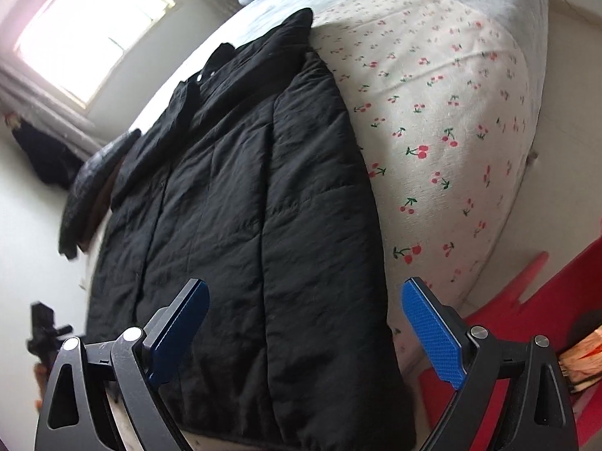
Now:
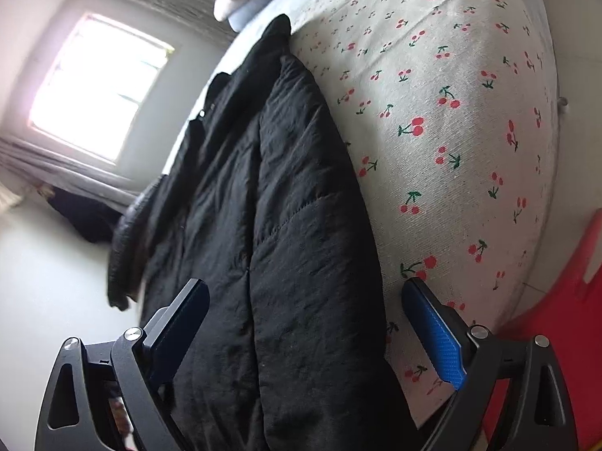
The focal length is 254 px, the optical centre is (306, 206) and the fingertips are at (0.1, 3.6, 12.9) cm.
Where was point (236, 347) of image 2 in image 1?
[243, 301]
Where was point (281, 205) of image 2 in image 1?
[303, 184]
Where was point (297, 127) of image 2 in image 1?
[320, 122]
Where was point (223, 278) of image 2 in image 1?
[225, 239]
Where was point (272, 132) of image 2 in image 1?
[291, 119]
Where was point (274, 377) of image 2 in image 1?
[287, 326]
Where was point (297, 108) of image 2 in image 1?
[322, 105]
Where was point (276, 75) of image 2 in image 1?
[299, 67]
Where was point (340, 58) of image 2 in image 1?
[361, 71]
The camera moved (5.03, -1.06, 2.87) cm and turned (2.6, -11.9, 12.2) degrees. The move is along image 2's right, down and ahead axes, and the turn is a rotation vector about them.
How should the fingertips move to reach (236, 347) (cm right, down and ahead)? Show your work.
Same point in image 1: (243, 301)
Lens distortion: too large to triangulate
Depth ≈ 13.9 cm
Right of the camera ≈ -4.4 cm
Down from the camera ≈ 8.9 cm
Offset = (right, down, depth) − fingertips = (-4.4, 8.9, 13.9) − (0.1, 3.6, 12.9) = (-4.5, 5.3, 1.0) cm
Between the fingers? no
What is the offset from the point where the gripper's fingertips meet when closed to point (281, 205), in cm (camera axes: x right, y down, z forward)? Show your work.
Same point in image 1: (303, 184)
Lens distortion: small
With the camera's turn undone = (303, 184) rotated by (-2.6, 11.9, -12.2) degrees = (352, 191)
Disparity in x = 352 − 281 = 71 px
Pixels from centre = 352 − 306 = 46 px
Depth = (focal length × move right − pixels from centre × move ahead) / disparity = (254 × 5.03 − 46 × 2.87) / 71 = (1277.62 − 132.02) / 71 = 1145.6 / 71 = 16.1 cm
Right of the camera = (x − centre x) × depth / focal length = (281 − 306) × 16.1 / 254 = -1.6 cm
Down from the camera = (y − centre y) × depth / focal length = (205 − 206) × 16.1 / 254 = -0.1 cm
Offset = (right, down, depth) − fingertips = (-1.6, -0.1, 16.1) − (0.1, 3.6, 12.9) = (-1.7, -3.7, 3.2) cm
Between the fingers? no
